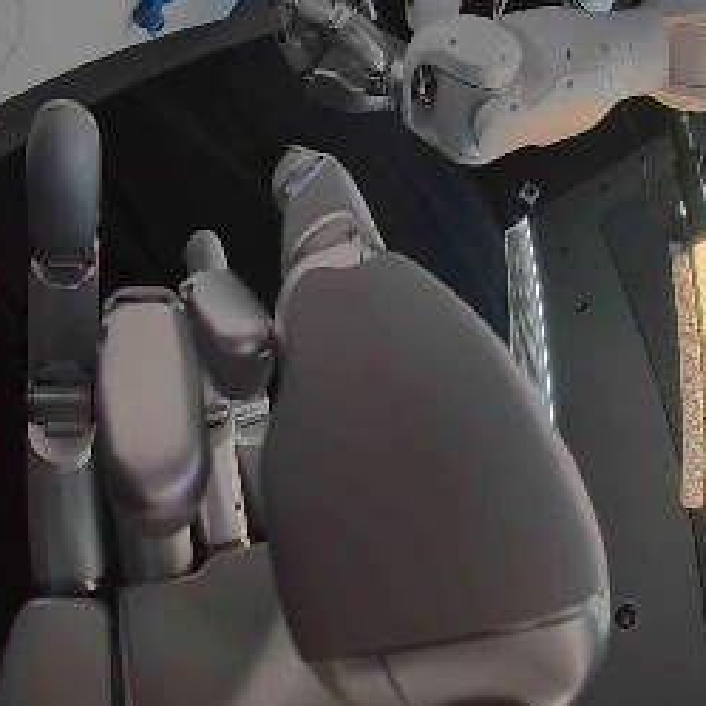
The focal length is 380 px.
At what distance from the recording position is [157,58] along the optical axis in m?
0.32

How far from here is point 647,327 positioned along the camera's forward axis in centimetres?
142.7

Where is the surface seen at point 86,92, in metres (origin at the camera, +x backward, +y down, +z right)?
(-0.255, -0.187, -0.238)

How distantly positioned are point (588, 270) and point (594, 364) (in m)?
0.54

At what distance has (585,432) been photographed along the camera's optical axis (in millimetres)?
1417

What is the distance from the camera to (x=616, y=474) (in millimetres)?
1233

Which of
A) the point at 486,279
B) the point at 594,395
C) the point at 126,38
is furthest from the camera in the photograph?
the point at 486,279

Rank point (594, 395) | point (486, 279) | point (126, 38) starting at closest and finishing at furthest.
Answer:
point (126, 38) < point (594, 395) < point (486, 279)

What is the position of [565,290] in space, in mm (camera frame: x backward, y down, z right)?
(-1908, -254, 1168)

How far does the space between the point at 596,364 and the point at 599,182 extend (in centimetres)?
125.4

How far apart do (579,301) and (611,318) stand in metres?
0.22

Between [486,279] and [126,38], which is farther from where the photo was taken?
[486,279]

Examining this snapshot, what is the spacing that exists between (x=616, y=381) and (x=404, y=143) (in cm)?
128.0

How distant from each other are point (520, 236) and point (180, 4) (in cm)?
262.6

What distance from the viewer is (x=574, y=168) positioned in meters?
2.29

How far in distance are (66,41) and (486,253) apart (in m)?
2.33

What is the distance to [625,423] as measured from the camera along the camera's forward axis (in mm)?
1308

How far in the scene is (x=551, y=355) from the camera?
176.1 centimetres

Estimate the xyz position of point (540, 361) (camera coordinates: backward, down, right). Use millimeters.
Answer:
(-1790, 44, 934)

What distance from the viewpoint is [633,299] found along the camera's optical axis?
1555mm

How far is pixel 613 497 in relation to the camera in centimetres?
119.8
